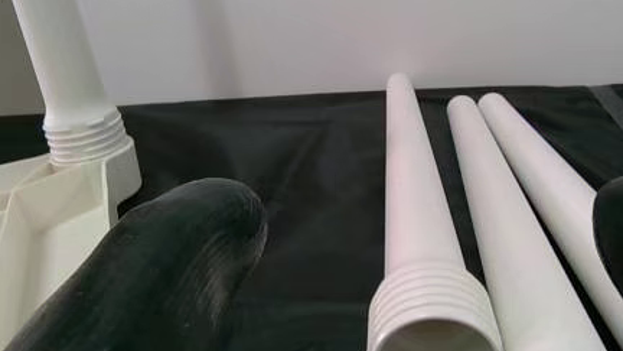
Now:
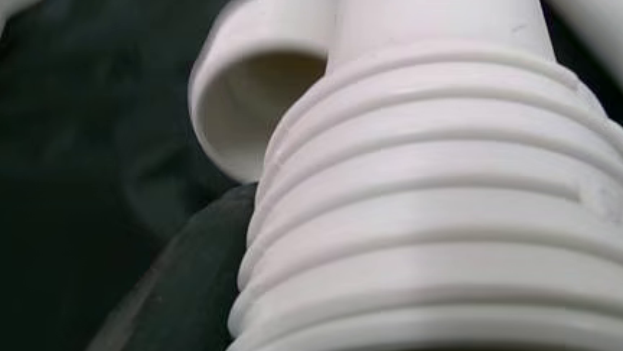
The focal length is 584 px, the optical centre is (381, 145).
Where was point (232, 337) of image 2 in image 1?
out of view
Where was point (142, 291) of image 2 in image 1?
on the gripper
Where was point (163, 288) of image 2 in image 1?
on the gripper
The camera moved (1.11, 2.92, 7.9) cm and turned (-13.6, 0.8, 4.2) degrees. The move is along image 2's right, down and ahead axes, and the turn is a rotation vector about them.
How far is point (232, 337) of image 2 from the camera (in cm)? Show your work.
Match in image 1: out of view, so can't triangulate
Depth by eye ≈ 6.0 cm
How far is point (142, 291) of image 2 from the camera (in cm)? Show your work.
Match in image 1: it moves with the camera, so can't triangulate
Depth by eye ≈ 6.2 cm
